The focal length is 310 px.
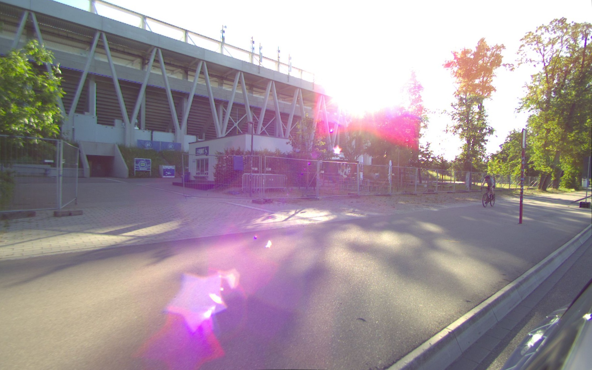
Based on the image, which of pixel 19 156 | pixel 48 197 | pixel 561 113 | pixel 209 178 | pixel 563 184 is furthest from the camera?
pixel 563 184

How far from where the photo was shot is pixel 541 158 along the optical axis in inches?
1647

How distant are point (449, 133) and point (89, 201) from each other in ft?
139

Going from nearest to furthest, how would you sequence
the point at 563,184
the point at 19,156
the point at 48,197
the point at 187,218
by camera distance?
the point at 187,218
the point at 19,156
the point at 48,197
the point at 563,184

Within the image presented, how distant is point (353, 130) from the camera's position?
4535 cm

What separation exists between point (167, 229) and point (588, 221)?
13778mm

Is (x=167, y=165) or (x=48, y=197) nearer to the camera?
(x=48, y=197)

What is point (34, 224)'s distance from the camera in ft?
23.2

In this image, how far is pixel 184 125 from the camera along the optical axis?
62013 mm

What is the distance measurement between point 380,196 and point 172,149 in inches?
1684

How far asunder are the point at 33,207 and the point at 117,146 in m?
38.3

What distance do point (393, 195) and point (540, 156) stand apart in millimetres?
43501

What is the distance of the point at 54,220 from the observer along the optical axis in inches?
297

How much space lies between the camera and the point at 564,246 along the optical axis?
6468 mm

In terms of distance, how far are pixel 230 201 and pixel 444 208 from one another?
9.28 m

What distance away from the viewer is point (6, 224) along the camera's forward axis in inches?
268

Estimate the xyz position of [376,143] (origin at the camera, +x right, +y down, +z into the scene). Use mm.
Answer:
(13379, -5763, 48769)

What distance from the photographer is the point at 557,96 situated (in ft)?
140

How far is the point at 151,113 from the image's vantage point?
64.3 metres

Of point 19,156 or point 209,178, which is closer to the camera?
point 19,156

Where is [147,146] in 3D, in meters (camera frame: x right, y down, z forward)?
(-23.53, -5.46, 49.99)

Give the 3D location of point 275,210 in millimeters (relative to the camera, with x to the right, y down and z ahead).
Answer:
(-567, 987, 10756)

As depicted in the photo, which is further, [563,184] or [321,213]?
[563,184]
